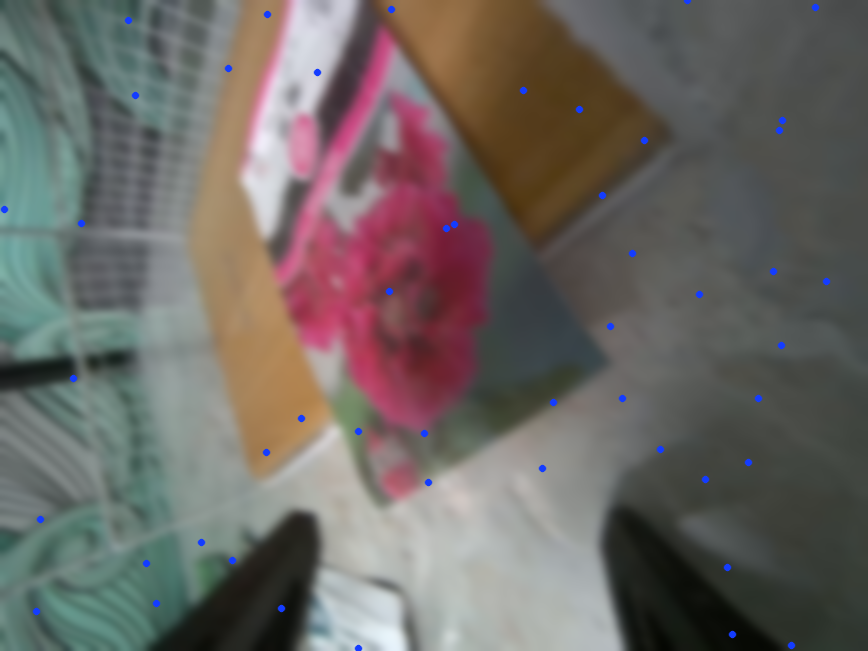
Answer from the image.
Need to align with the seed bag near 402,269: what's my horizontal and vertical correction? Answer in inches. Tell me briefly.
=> Just 0.7 in to the left and 1.9 in up.
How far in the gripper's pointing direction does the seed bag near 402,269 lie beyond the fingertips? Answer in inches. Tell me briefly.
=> 2.2 in ahead.
